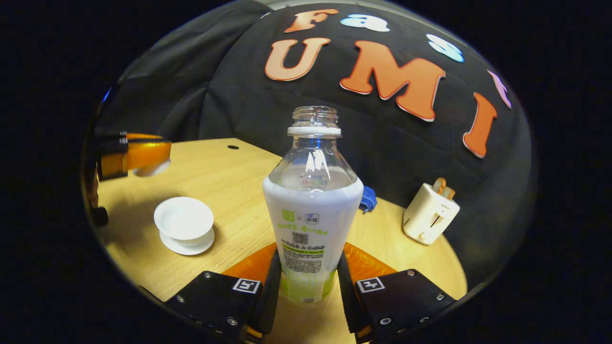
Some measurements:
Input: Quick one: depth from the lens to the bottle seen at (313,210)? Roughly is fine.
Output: About 0.07 meters
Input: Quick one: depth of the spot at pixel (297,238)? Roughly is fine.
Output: About 0.08 meters
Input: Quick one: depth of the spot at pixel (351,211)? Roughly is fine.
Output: About 0.08 meters
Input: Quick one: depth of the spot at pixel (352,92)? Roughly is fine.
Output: About 0.43 meters
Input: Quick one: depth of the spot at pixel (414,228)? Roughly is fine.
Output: About 0.35 meters
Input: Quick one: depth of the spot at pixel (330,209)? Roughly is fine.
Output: About 0.07 meters
